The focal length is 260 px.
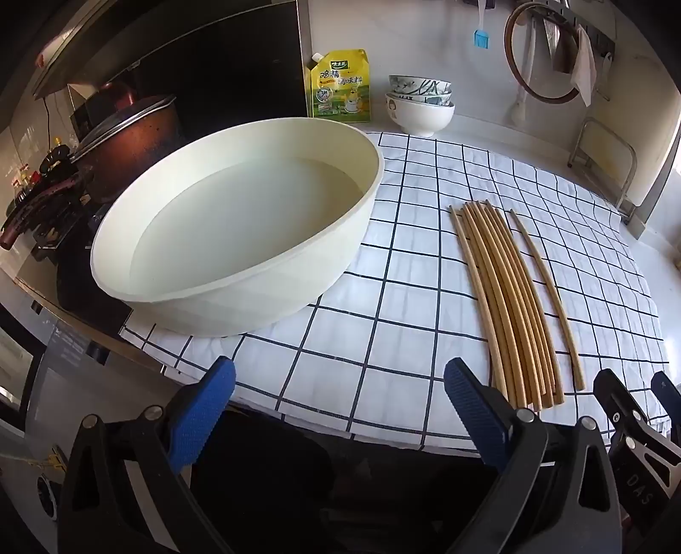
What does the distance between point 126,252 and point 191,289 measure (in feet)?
0.617

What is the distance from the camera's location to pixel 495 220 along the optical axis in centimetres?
26.3

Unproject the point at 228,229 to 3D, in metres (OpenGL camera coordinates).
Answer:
(-0.109, 0.055, -0.234)

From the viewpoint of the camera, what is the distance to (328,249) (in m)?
0.149

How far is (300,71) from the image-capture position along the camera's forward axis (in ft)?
1.223

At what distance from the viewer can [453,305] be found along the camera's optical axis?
0.200m

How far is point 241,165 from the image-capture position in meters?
0.316

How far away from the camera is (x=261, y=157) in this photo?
0.319 m

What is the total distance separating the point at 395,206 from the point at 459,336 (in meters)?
0.166

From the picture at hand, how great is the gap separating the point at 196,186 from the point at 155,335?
0.210 meters

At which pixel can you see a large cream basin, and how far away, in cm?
[238, 222], 24.0 cm

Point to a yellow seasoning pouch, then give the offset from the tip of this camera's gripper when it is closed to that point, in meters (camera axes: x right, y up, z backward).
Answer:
(340,85), offset (0.001, 0.458, -0.303)

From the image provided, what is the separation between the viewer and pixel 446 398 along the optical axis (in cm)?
15.4

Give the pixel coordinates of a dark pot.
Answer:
[127,141]

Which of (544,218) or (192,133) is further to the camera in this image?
(192,133)

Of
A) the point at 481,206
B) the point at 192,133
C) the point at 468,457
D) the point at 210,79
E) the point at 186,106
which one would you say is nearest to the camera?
the point at 468,457

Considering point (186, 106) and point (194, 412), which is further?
point (186, 106)

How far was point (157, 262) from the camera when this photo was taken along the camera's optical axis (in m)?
0.214

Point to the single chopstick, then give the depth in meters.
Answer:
(556, 298), 0.195 meters

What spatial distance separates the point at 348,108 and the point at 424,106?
0.588 feet

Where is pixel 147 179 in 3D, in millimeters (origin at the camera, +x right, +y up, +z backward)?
(-241, 134, -240)
